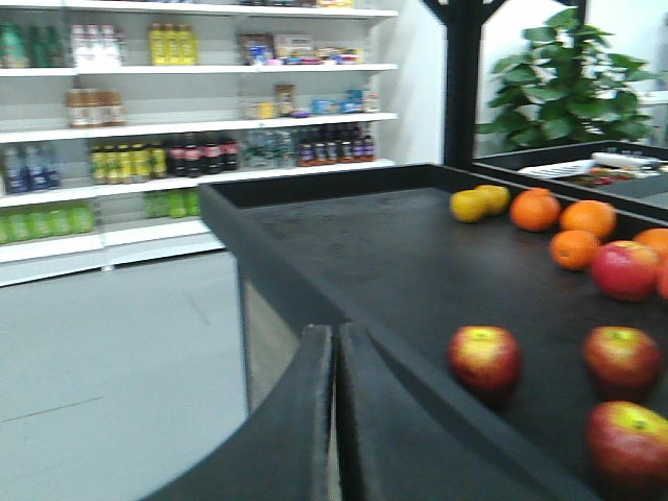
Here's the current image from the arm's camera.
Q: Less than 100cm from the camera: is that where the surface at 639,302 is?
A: Yep.
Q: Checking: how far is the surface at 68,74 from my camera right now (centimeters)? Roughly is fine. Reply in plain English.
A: The distance from the camera to the surface at 68,74 is 253cm.
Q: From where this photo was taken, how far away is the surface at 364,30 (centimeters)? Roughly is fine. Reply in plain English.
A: From where the picture was taken, the surface at 364,30 is about 343cm away.
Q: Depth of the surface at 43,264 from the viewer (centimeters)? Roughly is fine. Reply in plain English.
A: In this image, the depth of the surface at 43,264 is roughly 263cm.
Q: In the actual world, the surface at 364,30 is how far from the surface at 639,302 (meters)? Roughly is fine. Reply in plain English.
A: From the surface at 364,30 to the surface at 639,302 it is 2.98m.
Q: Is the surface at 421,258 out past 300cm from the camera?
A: Nope.
